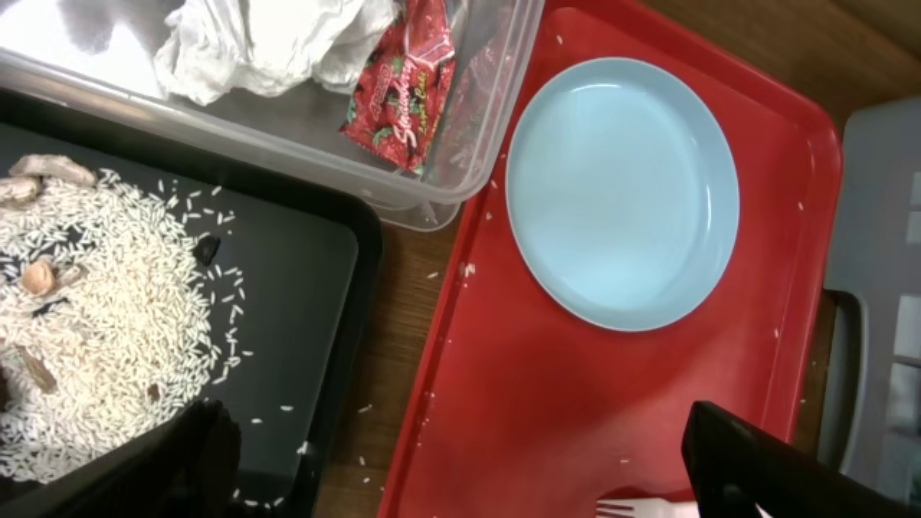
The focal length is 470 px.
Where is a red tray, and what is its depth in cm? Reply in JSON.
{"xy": [551, 400], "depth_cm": 31.0}
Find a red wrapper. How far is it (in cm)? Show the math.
Pixel: (405, 81)
Edge pixels: (365, 64), (446, 95)
Apparent span = sqrt((446 - 365)^2 + (95 - 64)^2) = 87 px
Physical span: about 5.0 cm
Depth = focal length * physical span / apparent span = 470 * 5.0 / 87 = 27.0 cm
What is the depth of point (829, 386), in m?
0.387
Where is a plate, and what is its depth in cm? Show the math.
Pixel: (622, 193)
Edge pixels: (623, 59), (623, 330)
Apparent span = 330 - 59 = 271 px
Physical span: about 18.6 cm
Depth = focal length * physical span / apparent span = 470 * 18.6 / 271 = 32.3 cm
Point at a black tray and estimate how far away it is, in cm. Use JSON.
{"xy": [305, 243], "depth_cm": 26.8}
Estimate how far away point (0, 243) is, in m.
0.224
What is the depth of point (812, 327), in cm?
36.7
